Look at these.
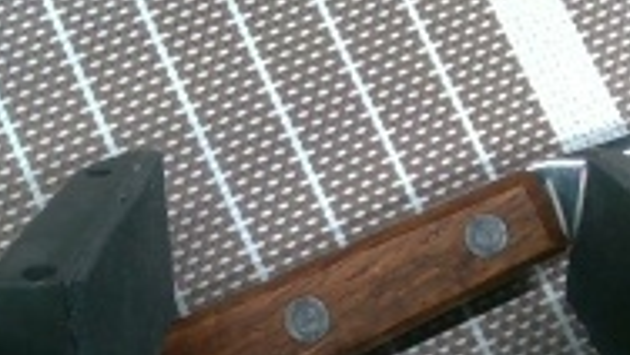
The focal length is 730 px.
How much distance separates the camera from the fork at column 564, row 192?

About 13.2 centimeters.

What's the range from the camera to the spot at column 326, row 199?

About 14.2 centimeters.

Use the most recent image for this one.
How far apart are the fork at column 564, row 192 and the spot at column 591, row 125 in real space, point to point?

roughly 2.2 centimeters

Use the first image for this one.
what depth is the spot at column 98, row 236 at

About 8.4 centimeters.

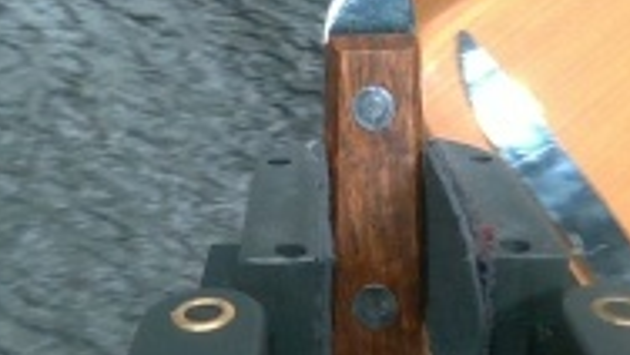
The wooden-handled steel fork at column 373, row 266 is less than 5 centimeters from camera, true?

no

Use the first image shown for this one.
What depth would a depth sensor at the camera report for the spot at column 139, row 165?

Approximately 10.5 centimeters.

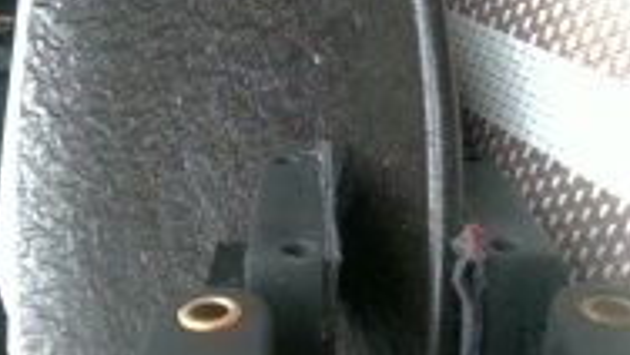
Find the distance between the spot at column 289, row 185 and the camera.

Somewhere near 10.3 centimeters.

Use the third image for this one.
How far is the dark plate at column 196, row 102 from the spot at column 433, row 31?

I get 7.6 centimeters.

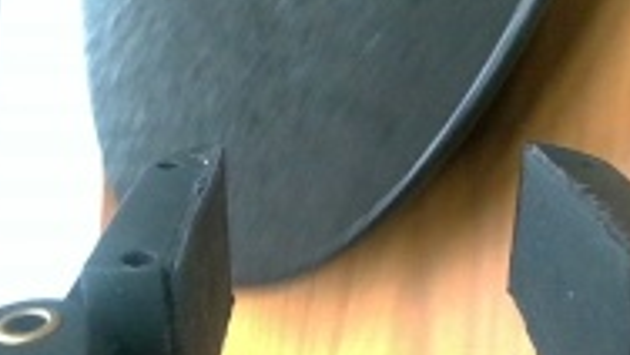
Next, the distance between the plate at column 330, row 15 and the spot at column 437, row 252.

Close to 5.9 centimeters.

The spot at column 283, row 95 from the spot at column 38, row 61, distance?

About 19.9 centimeters.

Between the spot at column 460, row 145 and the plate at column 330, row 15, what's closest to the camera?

The spot at column 460, row 145, by the look of it.

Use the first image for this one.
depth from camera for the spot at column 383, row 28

15.0 centimeters.

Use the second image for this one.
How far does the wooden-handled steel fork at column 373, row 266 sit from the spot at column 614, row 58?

About 14.8 centimeters, straight-line.

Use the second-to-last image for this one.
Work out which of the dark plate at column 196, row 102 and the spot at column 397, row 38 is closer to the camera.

That would be the spot at column 397, row 38.

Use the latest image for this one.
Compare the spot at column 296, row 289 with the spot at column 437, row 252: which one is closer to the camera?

The spot at column 437, row 252, I think.

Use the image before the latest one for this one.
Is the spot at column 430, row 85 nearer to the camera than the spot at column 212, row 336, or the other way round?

The spot at column 212, row 336, by the look of it.

